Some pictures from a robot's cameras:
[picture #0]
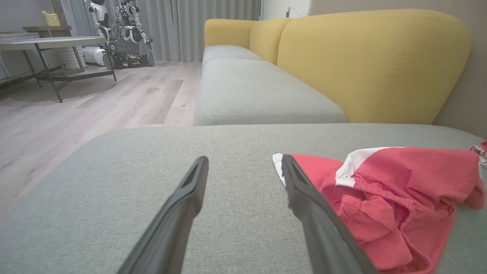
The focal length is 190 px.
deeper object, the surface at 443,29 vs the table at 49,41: table at 49,41
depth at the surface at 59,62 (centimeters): 243
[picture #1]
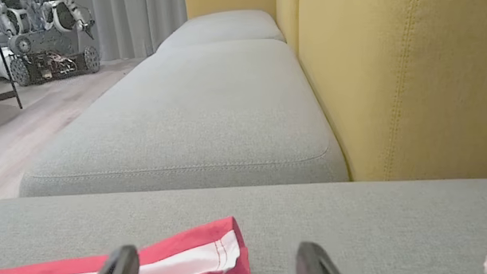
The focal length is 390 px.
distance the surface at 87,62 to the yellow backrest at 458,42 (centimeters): 323
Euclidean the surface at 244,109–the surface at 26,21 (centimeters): 336
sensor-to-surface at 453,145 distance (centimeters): 53
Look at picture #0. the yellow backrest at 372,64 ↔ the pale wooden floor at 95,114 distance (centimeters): 168
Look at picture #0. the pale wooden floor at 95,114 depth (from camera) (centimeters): 133
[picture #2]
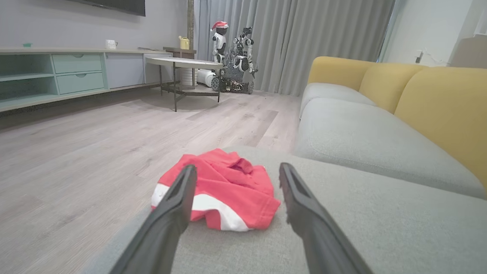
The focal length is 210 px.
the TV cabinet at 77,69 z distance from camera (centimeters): 163
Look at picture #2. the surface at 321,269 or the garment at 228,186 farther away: garment at 228,186
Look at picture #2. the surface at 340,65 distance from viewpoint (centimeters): 273
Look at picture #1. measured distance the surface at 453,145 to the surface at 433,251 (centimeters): 26
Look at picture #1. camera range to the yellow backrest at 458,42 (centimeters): 49
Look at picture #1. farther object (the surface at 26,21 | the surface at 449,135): surface at 26,21
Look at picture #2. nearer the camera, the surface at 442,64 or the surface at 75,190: surface at 75,190
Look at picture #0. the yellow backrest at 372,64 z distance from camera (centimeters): 62
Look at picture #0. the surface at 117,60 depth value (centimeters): 262
